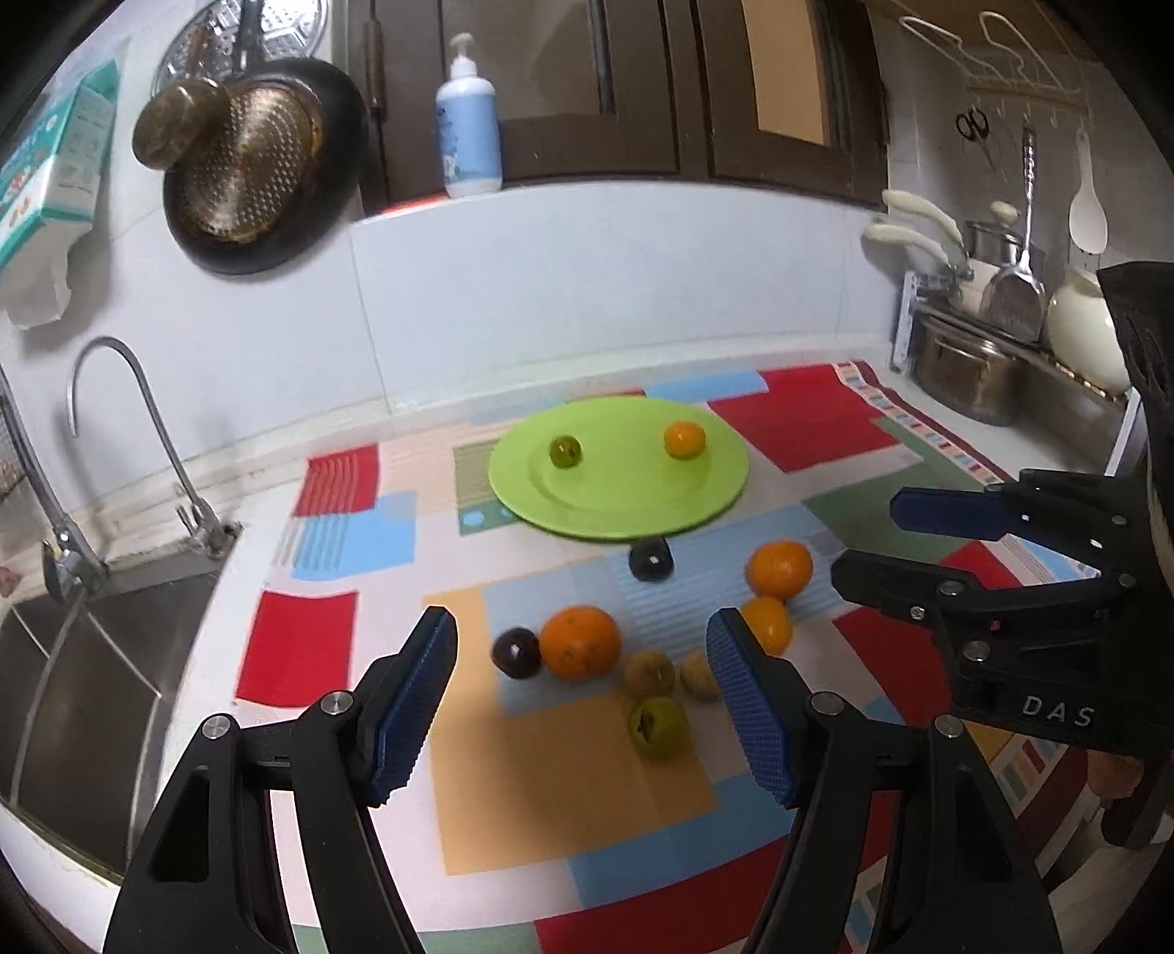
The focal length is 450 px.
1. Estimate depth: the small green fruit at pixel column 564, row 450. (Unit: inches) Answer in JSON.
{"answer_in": 15.0}
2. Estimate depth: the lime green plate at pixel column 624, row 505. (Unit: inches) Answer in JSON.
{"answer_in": 13.6}
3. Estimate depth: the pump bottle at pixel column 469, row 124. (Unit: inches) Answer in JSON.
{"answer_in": 12.1}
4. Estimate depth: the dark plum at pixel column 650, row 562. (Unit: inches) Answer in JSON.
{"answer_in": 10.7}
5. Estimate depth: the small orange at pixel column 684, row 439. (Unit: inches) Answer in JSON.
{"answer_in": 14.9}
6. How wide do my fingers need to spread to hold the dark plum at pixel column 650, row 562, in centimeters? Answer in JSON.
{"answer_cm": 2.8}
